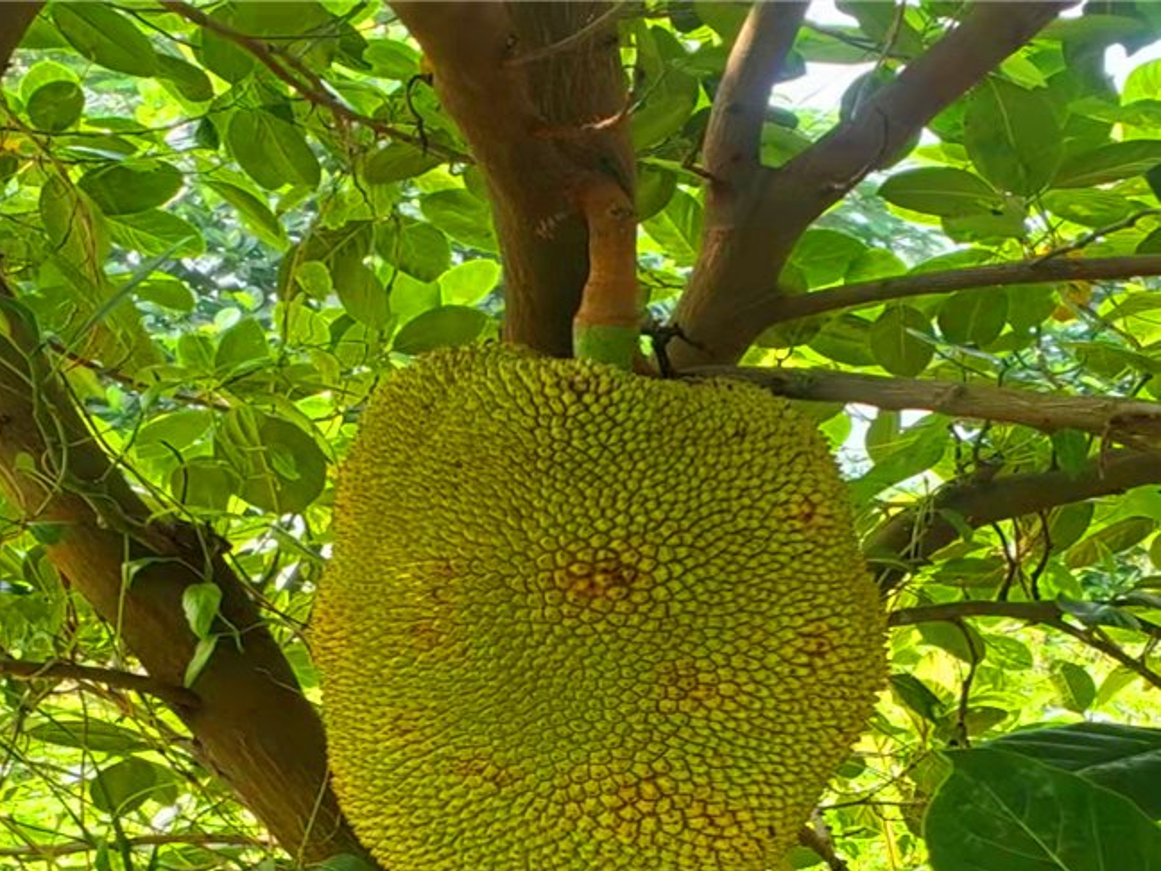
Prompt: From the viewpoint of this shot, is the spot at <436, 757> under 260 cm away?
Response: Yes

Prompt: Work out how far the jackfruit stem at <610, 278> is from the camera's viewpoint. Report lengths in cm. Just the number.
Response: 145.5

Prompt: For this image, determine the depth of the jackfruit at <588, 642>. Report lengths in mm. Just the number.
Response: 1439

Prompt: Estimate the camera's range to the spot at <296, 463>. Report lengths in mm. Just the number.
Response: 1657

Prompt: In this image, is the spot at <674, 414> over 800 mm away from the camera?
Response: Yes

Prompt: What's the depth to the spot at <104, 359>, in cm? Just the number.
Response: 174.0

